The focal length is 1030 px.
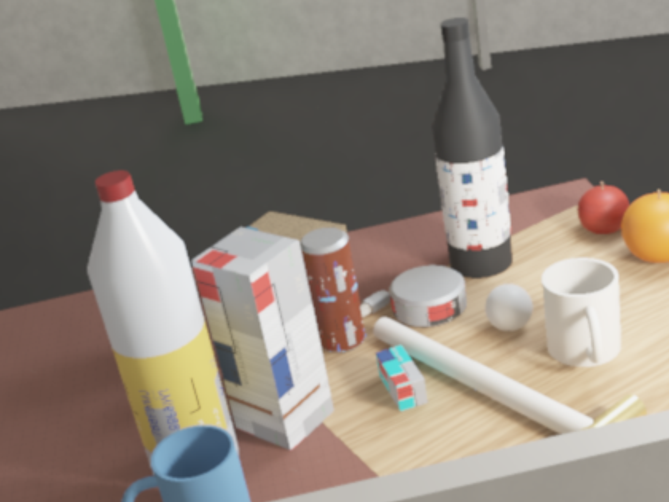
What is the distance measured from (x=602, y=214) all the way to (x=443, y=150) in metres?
0.22

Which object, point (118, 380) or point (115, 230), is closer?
point (115, 230)

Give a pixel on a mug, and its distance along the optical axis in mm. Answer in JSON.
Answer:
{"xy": [190, 461], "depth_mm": 931}

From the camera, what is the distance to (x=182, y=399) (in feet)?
3.06

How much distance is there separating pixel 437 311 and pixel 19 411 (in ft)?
1.57

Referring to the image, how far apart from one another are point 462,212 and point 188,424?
42.4 centimetres

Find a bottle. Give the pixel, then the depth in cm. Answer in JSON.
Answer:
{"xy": [470, 164], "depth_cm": 115.5}

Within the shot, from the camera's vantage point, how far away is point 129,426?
108.2 centimetres

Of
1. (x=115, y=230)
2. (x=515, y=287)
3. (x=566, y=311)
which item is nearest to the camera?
(x=115, y=230)

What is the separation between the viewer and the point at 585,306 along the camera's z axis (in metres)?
1.01

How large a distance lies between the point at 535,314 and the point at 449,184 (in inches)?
6.91

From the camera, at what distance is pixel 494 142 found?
3.790ft

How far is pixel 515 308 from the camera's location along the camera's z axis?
1092mm

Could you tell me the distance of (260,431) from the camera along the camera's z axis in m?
1.02

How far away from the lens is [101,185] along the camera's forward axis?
0.86 meters

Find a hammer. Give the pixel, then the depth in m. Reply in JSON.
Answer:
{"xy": [502, 384], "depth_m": 1.003}

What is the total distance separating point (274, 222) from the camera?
1.32 m

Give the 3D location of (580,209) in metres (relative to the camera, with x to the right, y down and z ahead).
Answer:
(0.296, -0.050, 1.256)

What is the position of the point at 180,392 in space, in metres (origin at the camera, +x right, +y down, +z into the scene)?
(-0.140, 0.129, 0.929)
